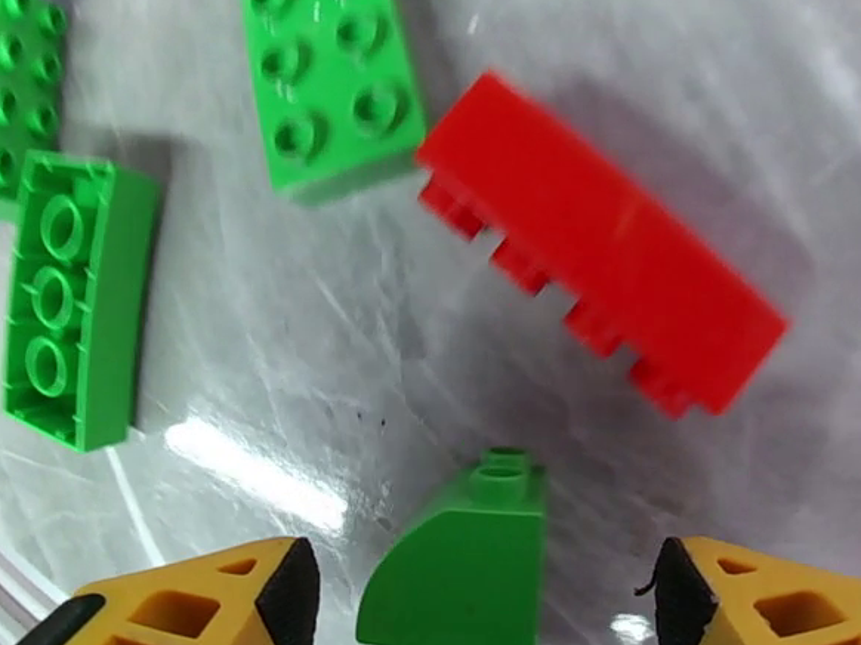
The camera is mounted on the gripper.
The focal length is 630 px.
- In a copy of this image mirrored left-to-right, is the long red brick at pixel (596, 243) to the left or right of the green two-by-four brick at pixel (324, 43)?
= left
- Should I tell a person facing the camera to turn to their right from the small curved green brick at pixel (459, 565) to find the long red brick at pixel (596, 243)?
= no
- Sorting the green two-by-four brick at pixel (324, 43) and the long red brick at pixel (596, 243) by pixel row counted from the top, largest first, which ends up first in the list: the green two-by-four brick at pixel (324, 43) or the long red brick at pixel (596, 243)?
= the long red brick
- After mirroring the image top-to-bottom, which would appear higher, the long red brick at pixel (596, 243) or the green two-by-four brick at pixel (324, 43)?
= the long red brick
